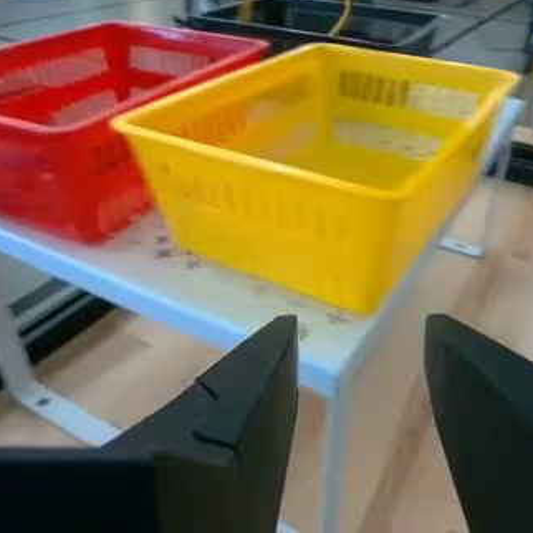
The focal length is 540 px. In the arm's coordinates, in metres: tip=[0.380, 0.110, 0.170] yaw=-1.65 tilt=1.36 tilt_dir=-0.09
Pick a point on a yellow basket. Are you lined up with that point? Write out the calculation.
Yellow basket: at (313, 154)
Going straight down, the gripper lands: below the picture
Offset right in the picture: about -0.012 m
Offset up in the picture: about 0.199 m
Picture right, in the arm's axes = (cos(yaw), sin(yaw)) = (cos(-1.65), sin(-1.65)) = (-0.079, -0.997)
Picture up, in the arm's axes = (-sin(yaw), cos(yaw)) = (0.997, -0.079)
Move = offset right * picture right + offset up * picture up = -0.012 * (-0.079, -0.997) + 0.199 * (0.997, -0.079) = (0.199, -0.004) m
New position = tip + move = (0.380, 0.110) + (0.199, -0.004) = (0.579, 0.106) m
Distance to move = sqrt(0.199^2 + (-0.004)^2) = 0.199 m
Lined up (within 0.02 m)? 0.199 >= 0.02, so no
